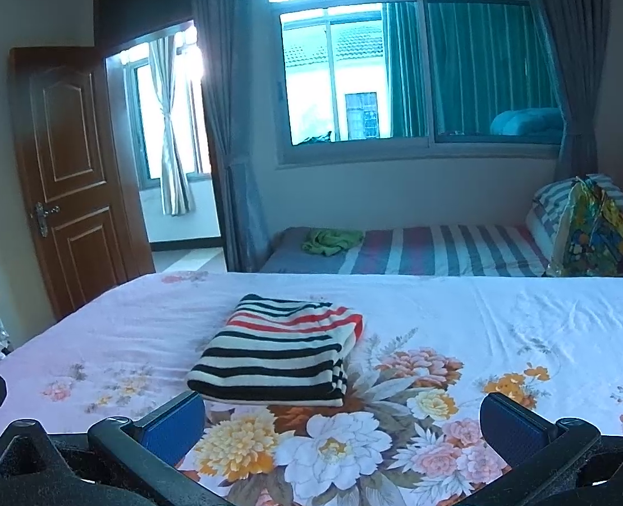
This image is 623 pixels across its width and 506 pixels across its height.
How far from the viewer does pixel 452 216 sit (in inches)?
87.90

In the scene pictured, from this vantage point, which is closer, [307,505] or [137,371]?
[307,505]

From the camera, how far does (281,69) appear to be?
223.9 centimetres

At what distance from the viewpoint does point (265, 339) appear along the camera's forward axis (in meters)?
0.556

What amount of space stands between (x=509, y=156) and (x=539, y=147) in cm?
18.9

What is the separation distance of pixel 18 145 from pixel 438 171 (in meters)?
2.345

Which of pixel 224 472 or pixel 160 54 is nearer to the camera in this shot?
pixel 224 472

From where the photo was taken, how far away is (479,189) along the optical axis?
7.123 ft

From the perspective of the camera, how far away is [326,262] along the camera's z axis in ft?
6.192

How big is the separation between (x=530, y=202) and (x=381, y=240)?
0.898m

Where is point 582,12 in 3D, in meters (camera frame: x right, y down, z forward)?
(1.425, -1.374, 1.643)

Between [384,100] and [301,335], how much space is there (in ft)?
6.813

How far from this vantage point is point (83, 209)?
231.9 cm

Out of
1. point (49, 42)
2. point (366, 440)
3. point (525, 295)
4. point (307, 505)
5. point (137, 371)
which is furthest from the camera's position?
point (49, 42)

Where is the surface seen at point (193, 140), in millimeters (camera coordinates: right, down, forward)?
(-1122, -1074, 3754)

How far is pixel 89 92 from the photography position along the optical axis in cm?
232.4

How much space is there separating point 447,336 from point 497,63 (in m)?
2.120

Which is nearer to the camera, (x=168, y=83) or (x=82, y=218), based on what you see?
(x=82, y=218)

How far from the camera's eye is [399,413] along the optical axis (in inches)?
17.10

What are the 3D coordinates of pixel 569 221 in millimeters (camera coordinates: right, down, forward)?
(1107, -162, 1554)

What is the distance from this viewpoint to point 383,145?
226.0 centimetres

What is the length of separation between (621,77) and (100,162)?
10.497 feet

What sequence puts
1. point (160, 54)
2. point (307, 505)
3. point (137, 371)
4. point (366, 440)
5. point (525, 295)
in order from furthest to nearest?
point (160, 54) > point (525, 295) > point (137, 371) > point (366, 440) > point (307, 505)
